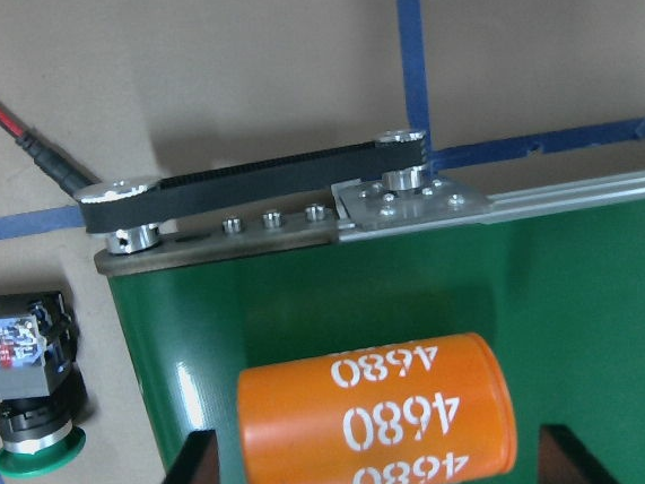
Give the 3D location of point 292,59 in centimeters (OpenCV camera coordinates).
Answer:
(-1.3, -7.7, 22.4)

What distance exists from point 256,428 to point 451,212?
0.307 feet

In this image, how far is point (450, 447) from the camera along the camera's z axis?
154 millimetres

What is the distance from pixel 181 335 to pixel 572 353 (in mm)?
144

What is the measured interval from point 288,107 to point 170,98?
5.0 cm

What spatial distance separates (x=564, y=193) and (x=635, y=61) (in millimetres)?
102

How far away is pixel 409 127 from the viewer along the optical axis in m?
0.236

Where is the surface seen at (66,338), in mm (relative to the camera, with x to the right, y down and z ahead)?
(-119, 45, 244)

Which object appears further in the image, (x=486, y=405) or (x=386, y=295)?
(x=386, y=295)

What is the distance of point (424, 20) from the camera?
0.734ft

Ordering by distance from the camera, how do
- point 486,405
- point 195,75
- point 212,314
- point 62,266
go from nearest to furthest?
point 486,405, point 212,314, point 195,75, point 62,266

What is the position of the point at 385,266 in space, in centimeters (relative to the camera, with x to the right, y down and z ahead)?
(2.2, 0.8, 17.8)

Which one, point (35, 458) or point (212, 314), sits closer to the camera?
point (212, 314)

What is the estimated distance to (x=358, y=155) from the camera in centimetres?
19.1

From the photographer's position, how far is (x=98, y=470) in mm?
277

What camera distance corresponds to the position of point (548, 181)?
9.82 inches

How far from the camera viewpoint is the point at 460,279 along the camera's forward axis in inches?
7.18

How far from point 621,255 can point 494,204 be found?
0.051 m

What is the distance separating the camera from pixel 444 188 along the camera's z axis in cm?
21.0

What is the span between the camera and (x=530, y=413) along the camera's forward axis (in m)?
0.201

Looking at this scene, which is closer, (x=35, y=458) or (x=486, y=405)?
(x=486, y=405)

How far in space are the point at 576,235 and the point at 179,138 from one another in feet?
0.538

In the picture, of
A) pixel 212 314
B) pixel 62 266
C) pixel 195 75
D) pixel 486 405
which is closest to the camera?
pixel 486 405
